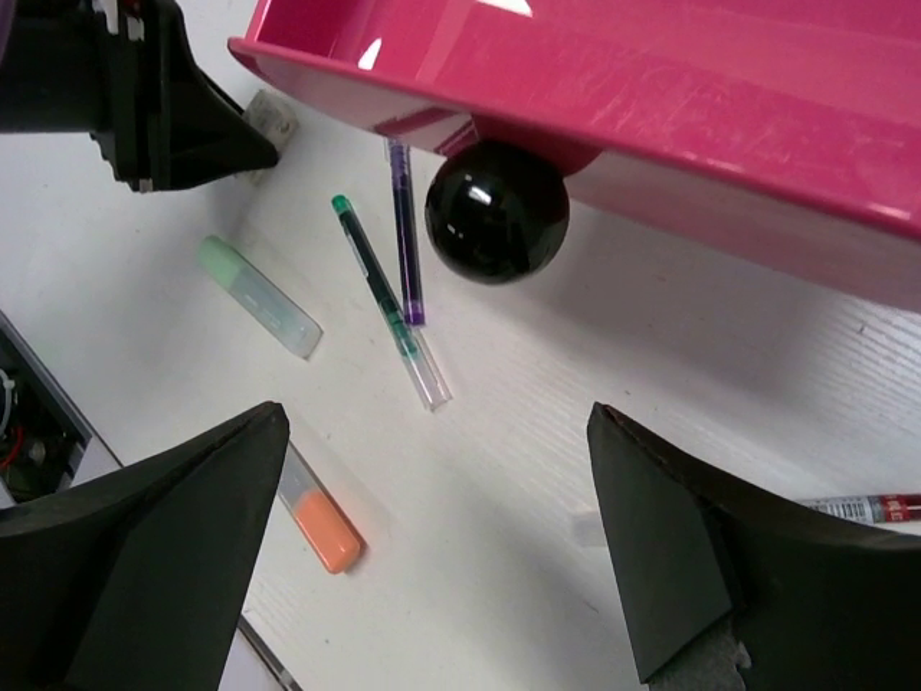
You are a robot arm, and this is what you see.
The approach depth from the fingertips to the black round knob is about 1.5 centimetres.
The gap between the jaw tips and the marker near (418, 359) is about 15.3 centimetres.
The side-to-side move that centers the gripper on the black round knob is 1.4 centimetres right.
